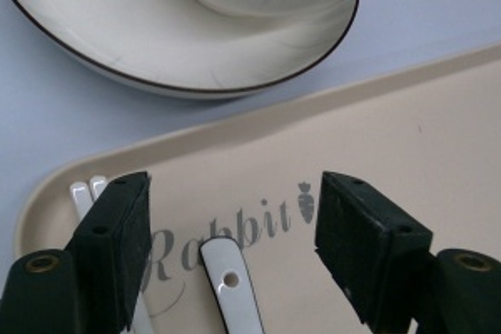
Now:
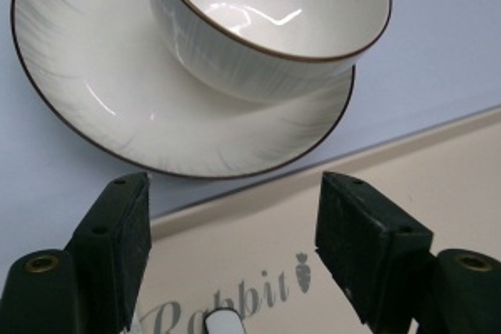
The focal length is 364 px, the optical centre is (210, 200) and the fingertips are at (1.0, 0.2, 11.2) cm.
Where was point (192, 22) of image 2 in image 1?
out of view
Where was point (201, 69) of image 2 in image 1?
out of view
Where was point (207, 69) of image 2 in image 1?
out of view
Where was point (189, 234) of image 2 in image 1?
[182, 160]
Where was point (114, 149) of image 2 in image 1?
[102, 63]
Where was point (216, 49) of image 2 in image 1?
out of view
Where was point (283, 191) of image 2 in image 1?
[281, 118]
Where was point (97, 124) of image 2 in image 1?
[83, 40]
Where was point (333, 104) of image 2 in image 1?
[336, 22]
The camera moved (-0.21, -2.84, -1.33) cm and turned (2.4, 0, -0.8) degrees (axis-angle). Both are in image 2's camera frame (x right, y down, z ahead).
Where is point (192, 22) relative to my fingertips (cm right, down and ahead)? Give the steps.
Match in image 1: out of view, so can't triangulate
Estimated depth: about 14.2 cm
Right of the camera = (x - centre x) * depth / focal length = (192 - 210) * 14.2 / 364 = -0.7 cm
Down from the camera = (y - centre y) * depth / focal length = (22 - 200) * 14.2 / 364 = -6.9 cm
From the fingertips = (right, down, depth) - fingertips = (-0.7, -6.9, 14.2) - (1.0, 0.2, 11.2) = (-1.7, -7.1, 3.0) cm
Is that point where the fingertips would close? no
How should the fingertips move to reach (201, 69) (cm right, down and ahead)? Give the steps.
Match in image 1: out of view, so can't triangulate
Estimated depth: about 16.7 cm
Right of the camera = (x - centre x) * depth / focal length = (201 - 210) * 16.7 / 364 = -0.4 cm
Down from the camera = (y - centre y) * depth / focal length = (69 - 200) * 16.7 / 364 = -6.0 cm
From the fingertips = (right, down, depth) - fingertips = (-0.4, -6.0, 16.7) - (1.0, 0.2, 11.2) = (-1.4, -6.2, 5.5) cm
Is that point where the fingertips would close? no
